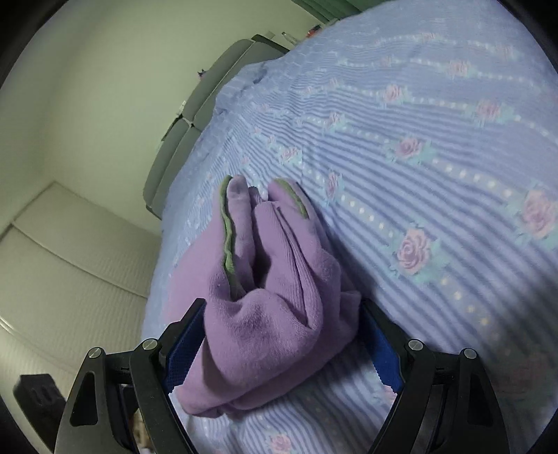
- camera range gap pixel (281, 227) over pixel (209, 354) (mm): 32
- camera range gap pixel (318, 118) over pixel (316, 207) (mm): 42
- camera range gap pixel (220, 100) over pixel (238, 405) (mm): 971
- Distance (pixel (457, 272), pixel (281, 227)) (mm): 95
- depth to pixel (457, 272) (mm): 69
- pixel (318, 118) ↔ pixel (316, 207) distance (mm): 114
